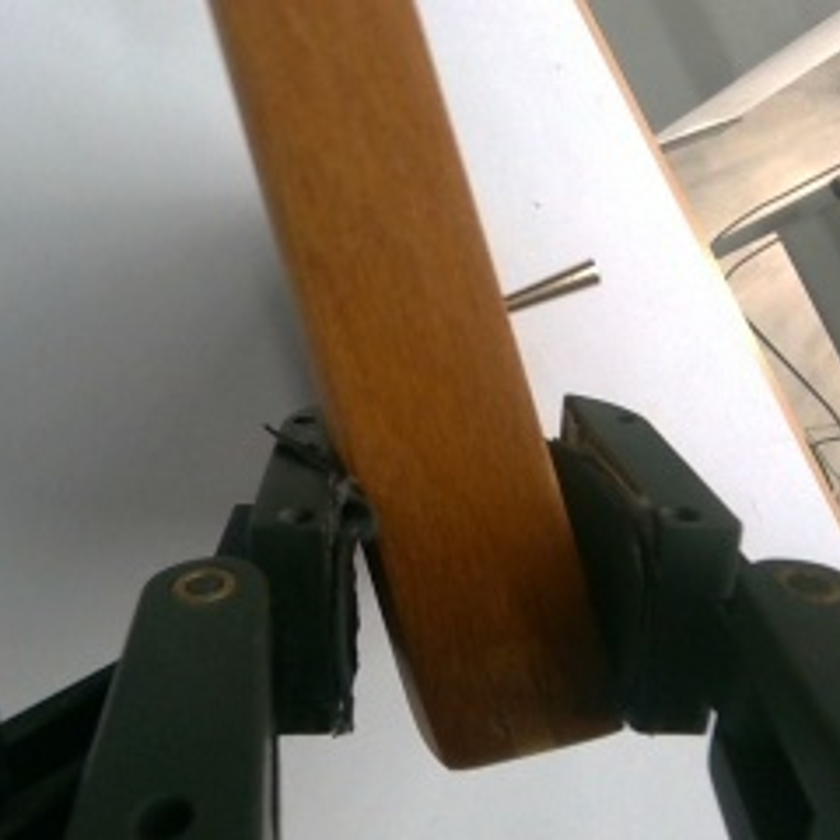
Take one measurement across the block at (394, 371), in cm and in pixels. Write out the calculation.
True span ≈ 2.5 cm
Edges: (321, 393), (516, 336)
Apparent span = √((516 − 321)² + (393 − 336)²) = 203 px
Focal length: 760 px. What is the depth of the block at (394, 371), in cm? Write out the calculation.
Depth = focal length × true span / apparent span = 760 × 2.5 / 203 = 9.4 cm
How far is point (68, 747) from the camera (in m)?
0.067
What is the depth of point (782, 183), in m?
2.396
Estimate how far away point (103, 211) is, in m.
0.202
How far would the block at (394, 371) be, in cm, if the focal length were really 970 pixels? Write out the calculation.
Depth = focal length × true span / apparent span = 970 × 2.5 / 203 = 11.9 cm
